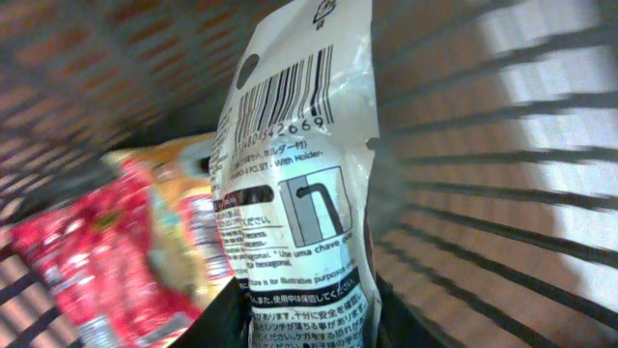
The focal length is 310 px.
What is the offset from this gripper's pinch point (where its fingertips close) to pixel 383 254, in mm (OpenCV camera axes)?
(80, 51, 239)

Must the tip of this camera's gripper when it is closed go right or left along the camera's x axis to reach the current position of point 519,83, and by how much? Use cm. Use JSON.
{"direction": "right", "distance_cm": 13.7}

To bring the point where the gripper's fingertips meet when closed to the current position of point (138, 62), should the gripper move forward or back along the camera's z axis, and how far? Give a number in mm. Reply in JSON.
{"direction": "forward", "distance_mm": 78}

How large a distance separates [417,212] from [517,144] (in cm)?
14.5

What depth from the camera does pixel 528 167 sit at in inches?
8.98

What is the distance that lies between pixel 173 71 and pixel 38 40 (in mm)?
95

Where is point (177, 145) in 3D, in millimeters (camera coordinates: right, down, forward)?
(-118, -26, 279)

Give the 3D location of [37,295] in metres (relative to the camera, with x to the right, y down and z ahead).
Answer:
(-0.230, 0.102, 0.262)

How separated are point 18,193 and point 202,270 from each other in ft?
0.518

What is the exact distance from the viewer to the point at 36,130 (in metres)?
0.177

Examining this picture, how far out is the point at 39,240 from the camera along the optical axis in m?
0.269

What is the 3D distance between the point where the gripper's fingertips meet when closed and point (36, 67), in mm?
142

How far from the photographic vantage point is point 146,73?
7.53 inches

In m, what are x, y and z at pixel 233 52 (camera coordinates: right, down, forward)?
(-0.059, -0.094, 0.241)

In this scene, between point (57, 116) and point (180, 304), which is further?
point (180, 304)

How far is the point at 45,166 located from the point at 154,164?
74mm

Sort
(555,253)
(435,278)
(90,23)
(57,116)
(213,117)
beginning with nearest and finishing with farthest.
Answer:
(90,23), (57,116), (555,253), (435,278), (213,117)

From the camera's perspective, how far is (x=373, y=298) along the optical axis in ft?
0.226

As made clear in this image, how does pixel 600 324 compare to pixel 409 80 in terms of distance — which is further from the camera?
pixel 409 80

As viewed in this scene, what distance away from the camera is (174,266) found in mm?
288

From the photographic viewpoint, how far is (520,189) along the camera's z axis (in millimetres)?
246

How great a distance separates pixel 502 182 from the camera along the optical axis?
254 millimetres

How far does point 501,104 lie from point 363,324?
8.34 inches

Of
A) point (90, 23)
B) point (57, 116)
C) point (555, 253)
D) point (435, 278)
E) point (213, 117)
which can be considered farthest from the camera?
point (213, 117)

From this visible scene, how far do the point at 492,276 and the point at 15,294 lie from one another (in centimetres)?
37.6

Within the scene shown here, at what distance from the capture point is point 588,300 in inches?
7.51

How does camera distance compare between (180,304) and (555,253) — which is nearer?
(555,253)
